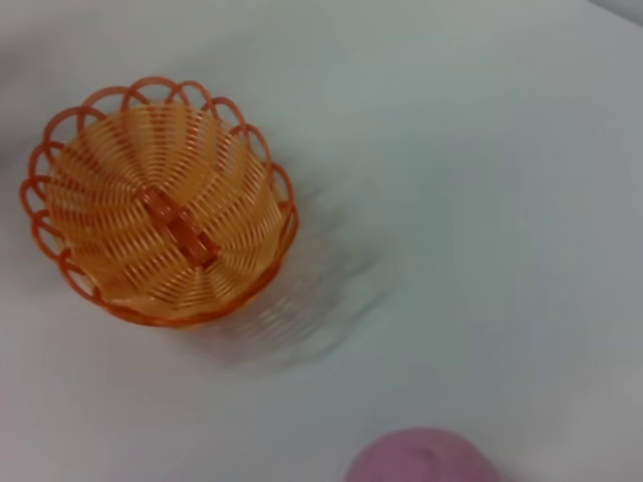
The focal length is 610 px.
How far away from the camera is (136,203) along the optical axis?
0.346 meters

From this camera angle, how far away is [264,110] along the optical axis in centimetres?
41.2

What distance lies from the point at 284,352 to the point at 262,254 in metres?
0.051

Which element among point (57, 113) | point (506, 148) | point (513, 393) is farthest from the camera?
point (57, 113)

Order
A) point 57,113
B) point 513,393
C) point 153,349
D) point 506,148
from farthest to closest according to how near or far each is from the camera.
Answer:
point 57,113, point 506,148, point 153,349, point 513,393

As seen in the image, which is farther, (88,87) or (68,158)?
(88,87)

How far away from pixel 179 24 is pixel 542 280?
349mm

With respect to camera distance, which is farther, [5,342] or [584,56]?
[584,56]

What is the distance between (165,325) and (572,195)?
8.76 inches

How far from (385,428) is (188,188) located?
173mm

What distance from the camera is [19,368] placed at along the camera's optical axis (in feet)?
1.043

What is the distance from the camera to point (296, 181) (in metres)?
0.369

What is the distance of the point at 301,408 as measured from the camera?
28.2 cm

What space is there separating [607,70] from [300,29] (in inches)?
8.52

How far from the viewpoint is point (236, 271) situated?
313mm

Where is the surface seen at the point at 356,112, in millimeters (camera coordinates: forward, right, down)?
(398, 19, -85)

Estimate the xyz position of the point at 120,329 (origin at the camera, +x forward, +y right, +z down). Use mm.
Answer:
(323, -110, 46)

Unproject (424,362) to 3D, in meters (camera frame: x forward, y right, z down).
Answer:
(0.287, 0.046, 0.056)

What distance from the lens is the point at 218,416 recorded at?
0.937 ft

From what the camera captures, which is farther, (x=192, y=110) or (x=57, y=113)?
(x=57, y=113)

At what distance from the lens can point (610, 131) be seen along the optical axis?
13.97 inches

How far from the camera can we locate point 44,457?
28.6 centimetres

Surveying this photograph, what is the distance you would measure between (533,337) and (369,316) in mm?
78
